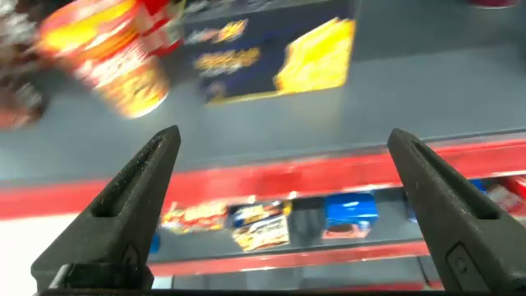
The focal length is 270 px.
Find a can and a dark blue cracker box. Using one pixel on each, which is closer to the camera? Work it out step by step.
Can: at (90, 32), depth ≈ 23.2 cm
Dark blue cracker box: at (351, 212), depth ≈ 50.0 cm
Compare the depths: 23.2 < 50.0
Closer: can
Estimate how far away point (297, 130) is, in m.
0.272
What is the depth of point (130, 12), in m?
0.239
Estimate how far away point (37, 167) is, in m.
0.283
